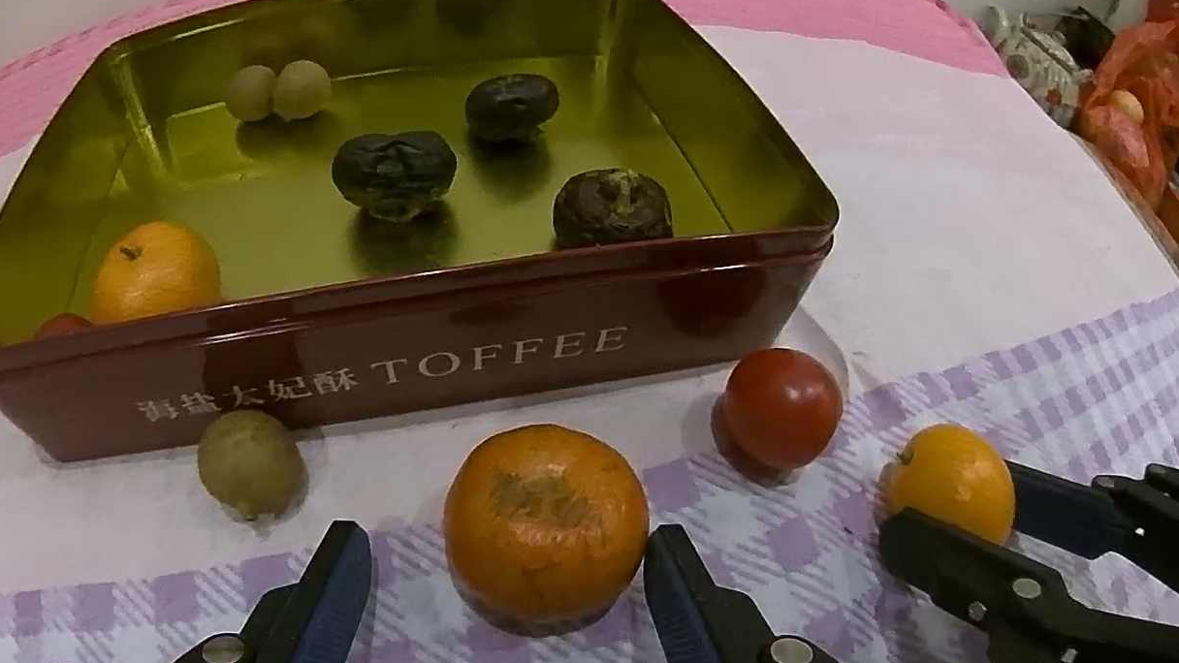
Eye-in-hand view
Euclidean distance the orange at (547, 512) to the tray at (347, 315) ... 2.2 in
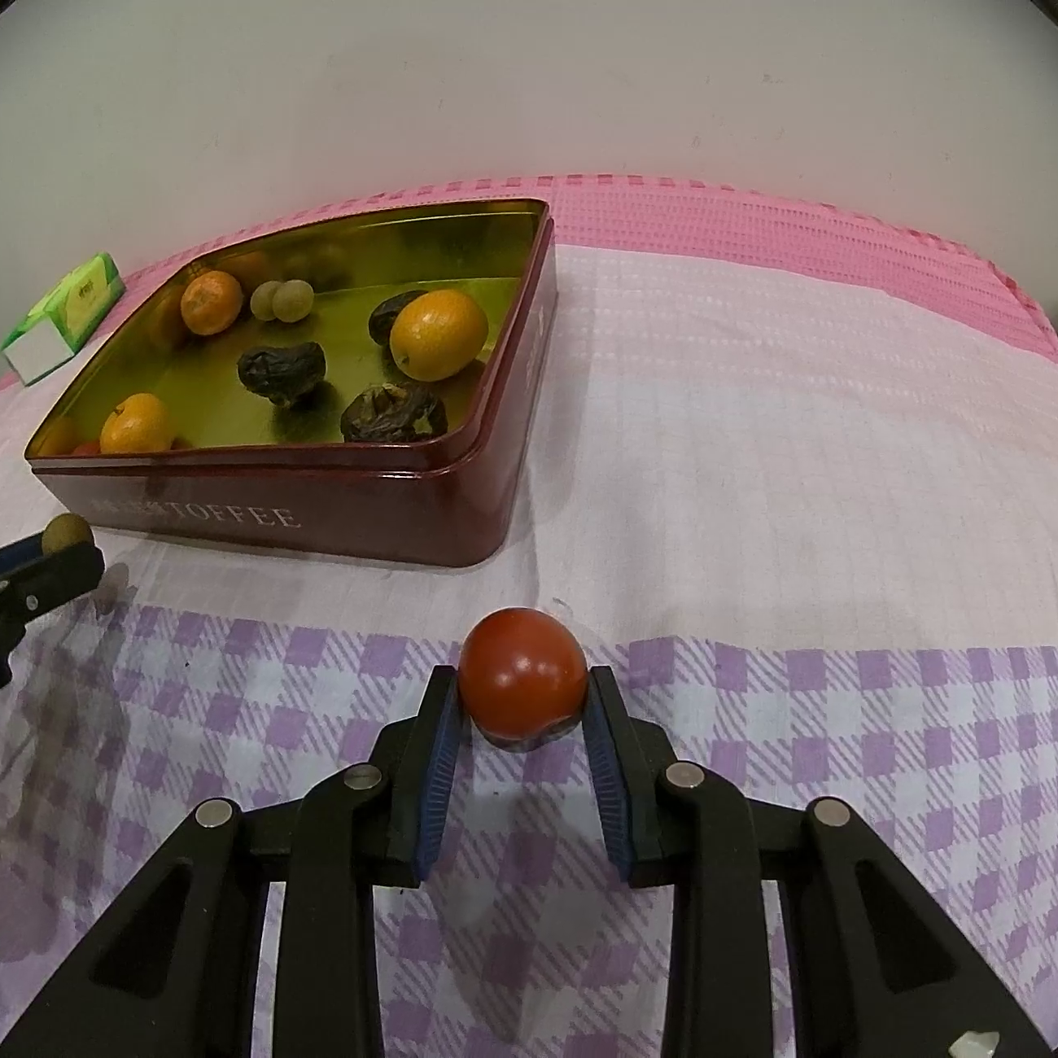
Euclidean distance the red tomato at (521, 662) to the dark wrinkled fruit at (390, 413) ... 3.9 in
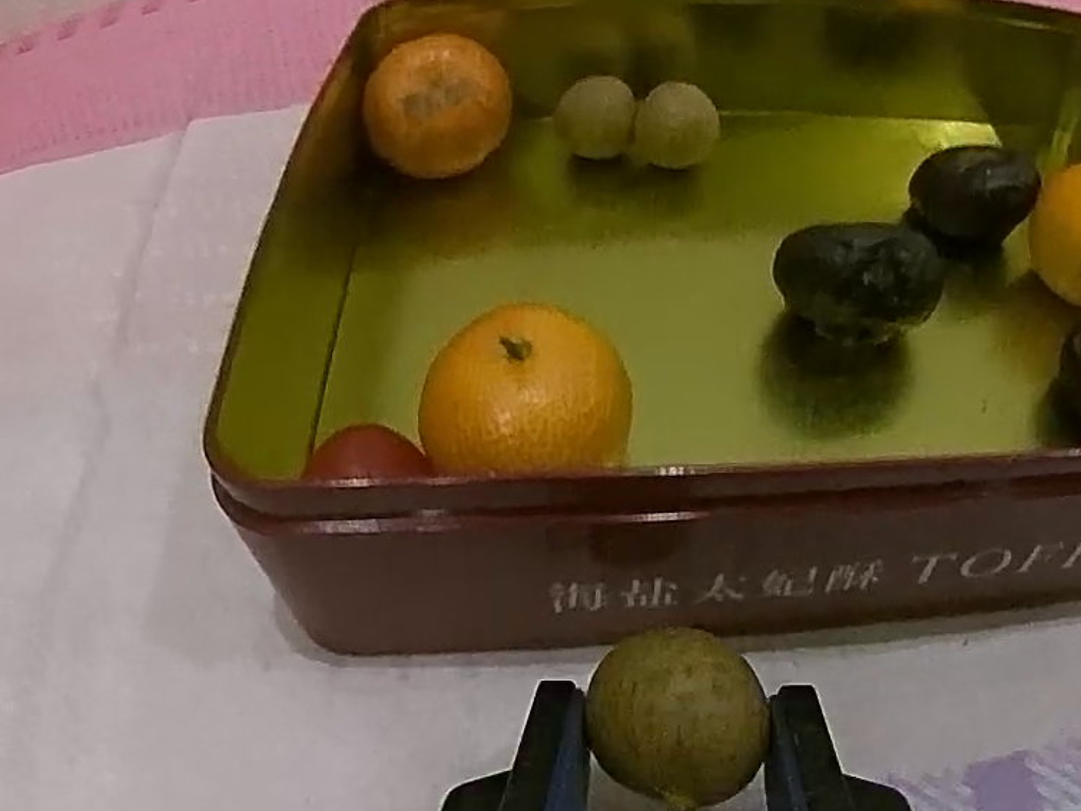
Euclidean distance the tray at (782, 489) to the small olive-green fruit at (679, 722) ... 1.4 in
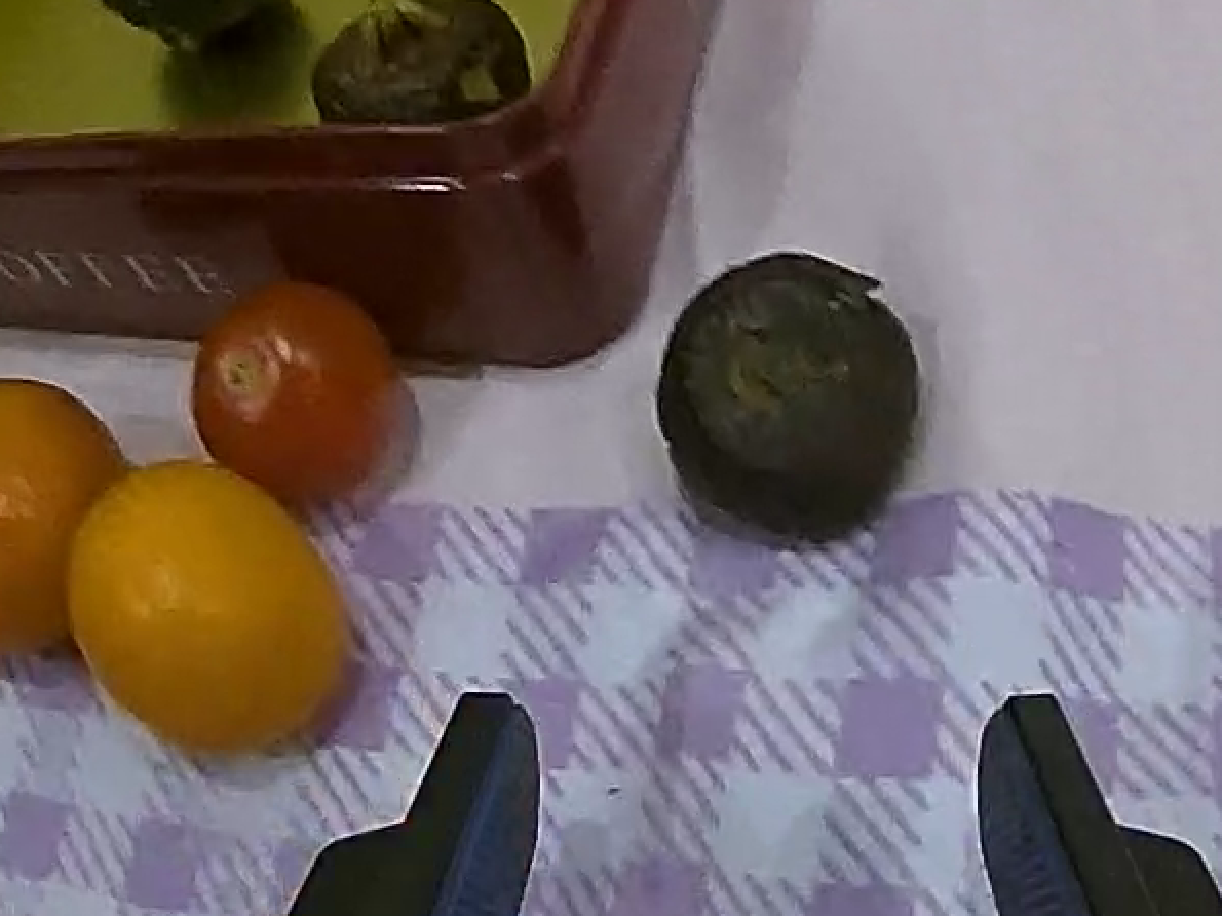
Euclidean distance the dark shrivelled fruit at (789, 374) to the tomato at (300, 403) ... 2.6 in
